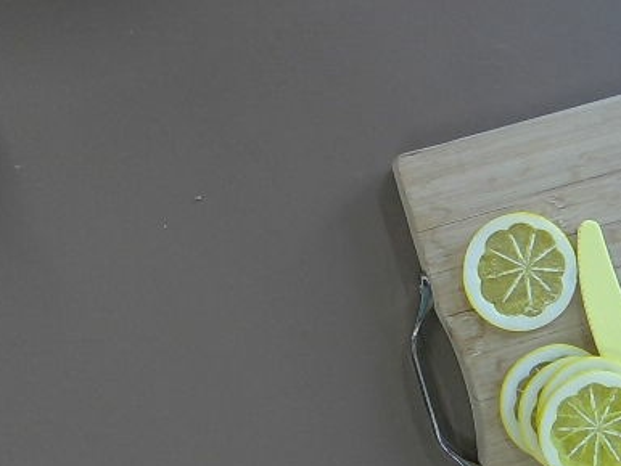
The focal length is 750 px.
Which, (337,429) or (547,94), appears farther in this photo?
(547,94)

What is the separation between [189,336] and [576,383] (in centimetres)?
19.2

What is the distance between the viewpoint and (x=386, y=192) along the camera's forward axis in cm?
39.1

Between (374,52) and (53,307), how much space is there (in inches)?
8.29

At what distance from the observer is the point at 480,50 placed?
40.2 centimetres

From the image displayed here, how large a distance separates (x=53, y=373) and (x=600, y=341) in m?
0.272

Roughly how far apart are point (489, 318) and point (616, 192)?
95mm

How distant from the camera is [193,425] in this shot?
374mm

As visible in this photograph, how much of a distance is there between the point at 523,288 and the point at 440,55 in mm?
132

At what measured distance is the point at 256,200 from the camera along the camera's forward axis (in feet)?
1.275

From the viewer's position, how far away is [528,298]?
1.209ft

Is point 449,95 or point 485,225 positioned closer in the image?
point 485,225

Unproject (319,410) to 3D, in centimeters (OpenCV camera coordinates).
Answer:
(0.5, 9.0, 37.7)

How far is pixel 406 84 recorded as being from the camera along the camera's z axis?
0.399m

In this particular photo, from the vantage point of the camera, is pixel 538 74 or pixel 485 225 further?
pixel 538 74

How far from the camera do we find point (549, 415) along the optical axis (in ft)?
1.149

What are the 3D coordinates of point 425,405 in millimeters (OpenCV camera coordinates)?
(59, 89, 378)

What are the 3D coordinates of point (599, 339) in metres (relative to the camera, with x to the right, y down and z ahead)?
(0.144, 0.053, 0.365)

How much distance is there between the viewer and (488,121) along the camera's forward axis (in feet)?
1.303

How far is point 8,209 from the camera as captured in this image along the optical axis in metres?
0.385

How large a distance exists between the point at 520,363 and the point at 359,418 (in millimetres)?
85
